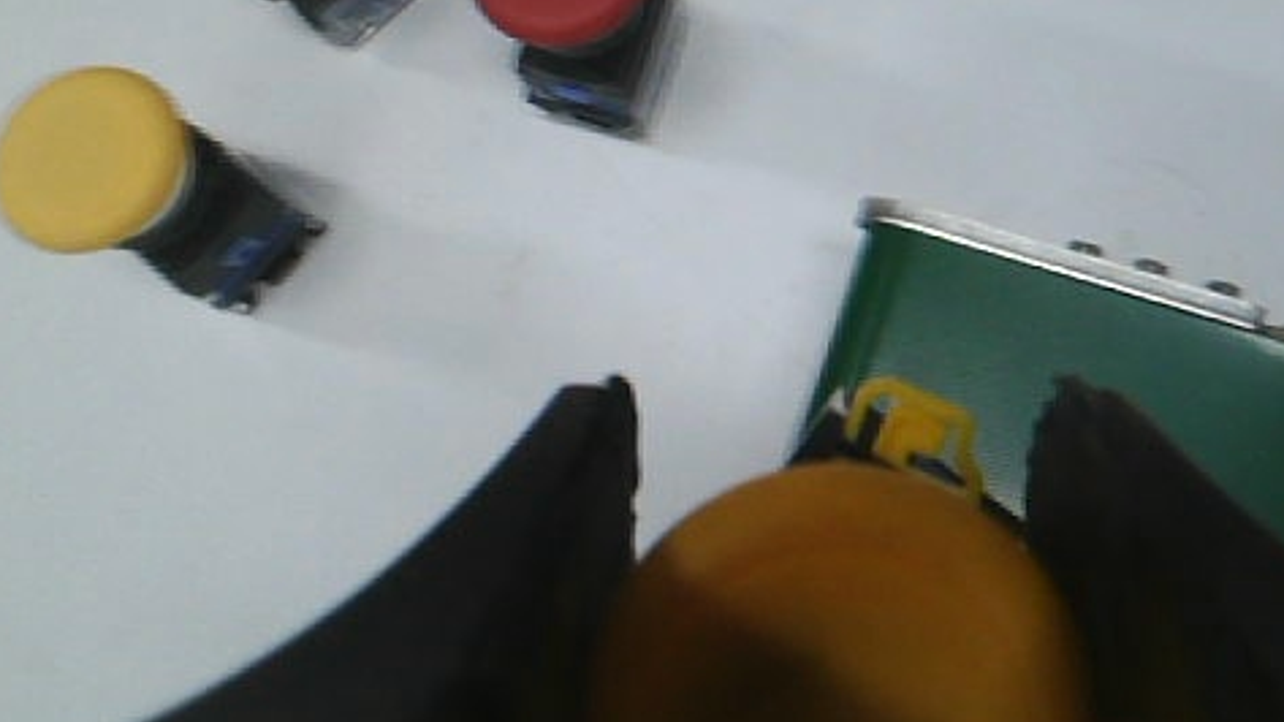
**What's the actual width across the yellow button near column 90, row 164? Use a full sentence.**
The span of the yellow button near column 90, row 164 from edge to edge is 37 mm.

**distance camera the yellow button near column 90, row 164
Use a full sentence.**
The yellow button near column 90, row 164 has a depth from the camera of 266 mm.

